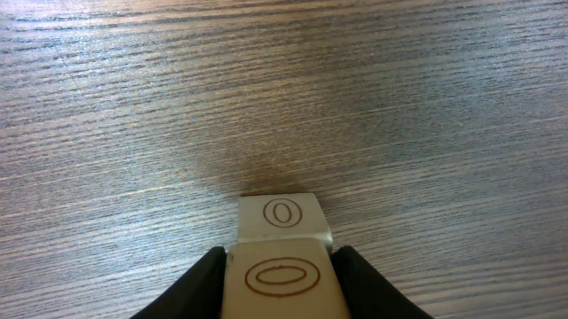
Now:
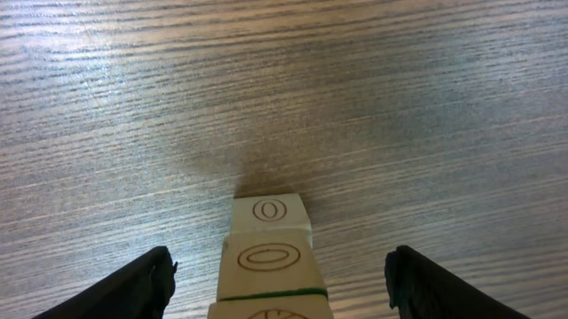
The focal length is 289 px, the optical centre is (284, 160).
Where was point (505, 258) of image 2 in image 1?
[528, 263]
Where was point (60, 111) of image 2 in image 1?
[31, 92]
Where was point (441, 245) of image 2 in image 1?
[461, 249]
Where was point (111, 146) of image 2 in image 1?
[94, 136]
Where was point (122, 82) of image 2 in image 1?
[104, 60]
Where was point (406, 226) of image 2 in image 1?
[425, 229]
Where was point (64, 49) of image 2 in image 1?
[31, 16]
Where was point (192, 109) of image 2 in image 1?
[188, 94]
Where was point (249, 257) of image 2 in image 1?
[259, 276]
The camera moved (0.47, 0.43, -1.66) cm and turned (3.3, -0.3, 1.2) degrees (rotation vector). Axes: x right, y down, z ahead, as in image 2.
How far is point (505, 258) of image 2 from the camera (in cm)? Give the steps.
Match in image 1: (528, 263)
Lens distortion: small
Without the rotation = (528, 263) rotated by (-3.3, 0.3, -1.2) degrees = (538, 277)
Parallax in x = 538 - 505 = 33 px
Pixels from centre = 538 - 284 = 254 px
Depth = (focal length * move right - pixels from centre * move ahead) / parallax = (289 * 0.47 - 254 * (-1.66)) / 33 = (135.83 - (-421.64)) / 33 = 557.47 / 33 = 16.9 cm
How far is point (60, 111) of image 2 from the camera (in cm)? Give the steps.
Match in image 1: (31, 92)
Lens distortion: small
Without the rotation = (31, 92) rotated by (-3.3, 0.3, -1.2) degrees = (35, 115)
Parallax in x = 35 - 60 = -25 px
Pixels from centre = 35 - 284 = -249 px
Depth = (focal length * move right - pixels from centre * move ahead) / parallax = (289 * 0.47 - (-249) * (-1.66)) / (-25) = (135.83 - 413.34) / (-25) = -277.51 / (-25) = 11.1 cm
